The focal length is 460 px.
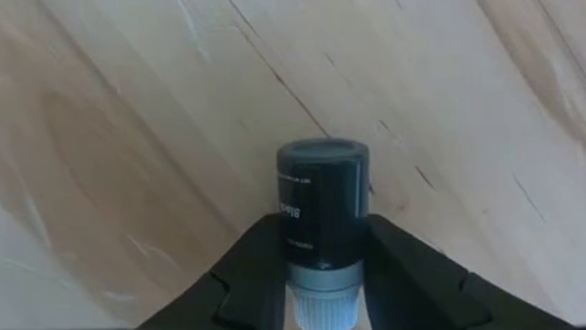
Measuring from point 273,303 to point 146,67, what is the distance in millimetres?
55

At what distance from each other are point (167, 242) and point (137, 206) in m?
0.011

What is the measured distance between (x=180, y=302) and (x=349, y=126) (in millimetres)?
57

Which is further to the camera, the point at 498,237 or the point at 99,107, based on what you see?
the point at 498,237

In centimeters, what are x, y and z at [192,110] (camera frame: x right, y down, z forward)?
(-2.2, -1.2, 10.0)

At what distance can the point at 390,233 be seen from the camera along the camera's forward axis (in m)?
0.093

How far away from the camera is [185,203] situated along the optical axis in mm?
104

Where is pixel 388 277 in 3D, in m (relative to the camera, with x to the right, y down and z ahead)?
(0.017, 0.020, 0.084)

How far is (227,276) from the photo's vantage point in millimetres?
73

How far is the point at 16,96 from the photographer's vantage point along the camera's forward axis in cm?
9.4

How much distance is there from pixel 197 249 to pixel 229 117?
3.1 cm

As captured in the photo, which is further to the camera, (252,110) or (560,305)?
(560,305)

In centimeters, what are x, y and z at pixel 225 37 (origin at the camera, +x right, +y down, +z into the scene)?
(-1.4, -2.7, 9.8)

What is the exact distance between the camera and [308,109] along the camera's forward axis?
104 mm

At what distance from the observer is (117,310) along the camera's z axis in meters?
0.107

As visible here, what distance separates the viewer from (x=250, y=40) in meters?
0.098

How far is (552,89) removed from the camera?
111 mm

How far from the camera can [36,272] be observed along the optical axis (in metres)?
0.103

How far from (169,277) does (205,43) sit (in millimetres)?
54

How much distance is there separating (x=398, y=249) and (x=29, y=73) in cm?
8.2

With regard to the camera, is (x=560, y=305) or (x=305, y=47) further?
(x=560, y=305)
